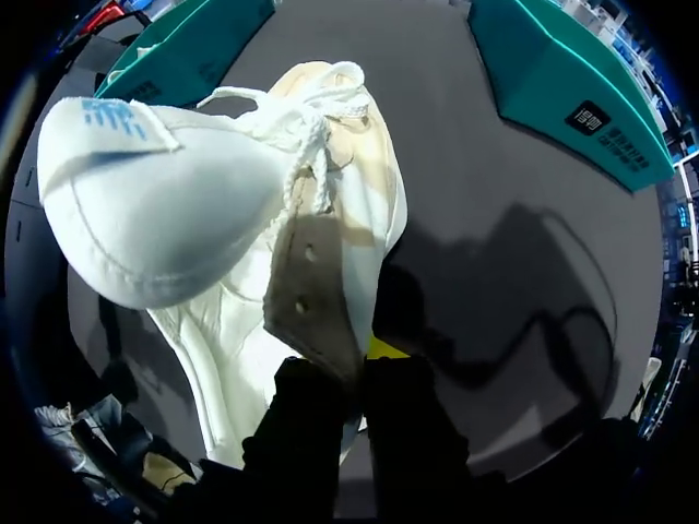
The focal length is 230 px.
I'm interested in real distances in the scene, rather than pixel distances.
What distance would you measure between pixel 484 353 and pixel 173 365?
377mm

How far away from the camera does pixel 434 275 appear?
20.0 centimetres

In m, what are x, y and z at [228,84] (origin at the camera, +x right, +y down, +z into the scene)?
(-0.193, -0.257, 0.248)

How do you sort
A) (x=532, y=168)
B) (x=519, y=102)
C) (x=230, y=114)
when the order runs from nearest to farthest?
1. (x=519, y=102)
2. (x=532, y=168)
3. (x=230, y=114)

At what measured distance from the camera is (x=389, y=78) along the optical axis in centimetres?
22.5

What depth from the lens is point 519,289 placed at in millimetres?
190

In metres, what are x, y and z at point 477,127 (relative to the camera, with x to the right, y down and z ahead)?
(0.141, -0.142, 0.210)

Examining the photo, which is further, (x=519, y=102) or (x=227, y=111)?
(x=227, y=111)

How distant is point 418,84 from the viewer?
22.1 centimetres

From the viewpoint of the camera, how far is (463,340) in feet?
0.627

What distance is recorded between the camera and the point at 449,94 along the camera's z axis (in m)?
0.217

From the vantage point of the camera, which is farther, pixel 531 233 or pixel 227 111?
pixel 227 111

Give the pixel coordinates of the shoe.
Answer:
(209, 209)

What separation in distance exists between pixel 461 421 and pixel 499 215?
22.4cm

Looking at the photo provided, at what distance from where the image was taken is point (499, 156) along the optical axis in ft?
0.672

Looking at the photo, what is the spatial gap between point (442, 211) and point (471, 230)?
0.111 ft

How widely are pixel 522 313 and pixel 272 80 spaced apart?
0.418m

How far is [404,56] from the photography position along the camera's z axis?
228 millimetres
